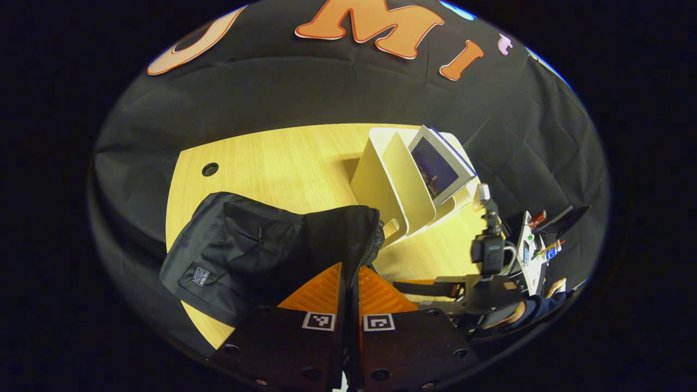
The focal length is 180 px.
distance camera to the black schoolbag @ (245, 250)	278 millimetres
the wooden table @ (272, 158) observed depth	475 millimetres
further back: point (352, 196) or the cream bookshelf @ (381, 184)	point (352, 196)
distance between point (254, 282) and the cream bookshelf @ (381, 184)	331 millimetres
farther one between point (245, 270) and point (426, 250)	point (426, 250)
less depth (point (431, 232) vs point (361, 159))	point (361, 159)
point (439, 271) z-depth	416 millimetres
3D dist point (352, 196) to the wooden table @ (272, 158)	270 millimetres
